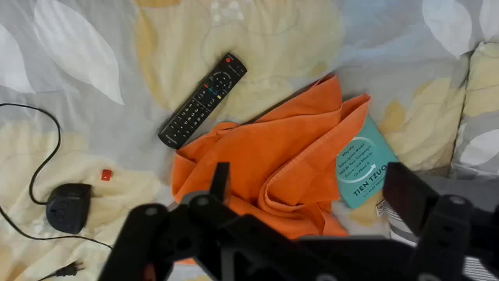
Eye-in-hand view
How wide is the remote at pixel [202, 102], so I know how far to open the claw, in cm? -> 4.9 centimetres, roughly.
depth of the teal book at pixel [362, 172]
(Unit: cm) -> It's roughly 65.2 centimetres from the lens.
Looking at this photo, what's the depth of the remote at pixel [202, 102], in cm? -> I'd say 52.9 centimetres.
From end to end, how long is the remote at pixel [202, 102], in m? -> I'd guess 0.211 metres.
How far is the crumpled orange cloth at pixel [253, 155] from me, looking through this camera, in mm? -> The camera is 565 millimetres from the crumpled orange cloth at pixel [253, 155].
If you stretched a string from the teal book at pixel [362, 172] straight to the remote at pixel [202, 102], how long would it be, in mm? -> I get 392 millimetres.
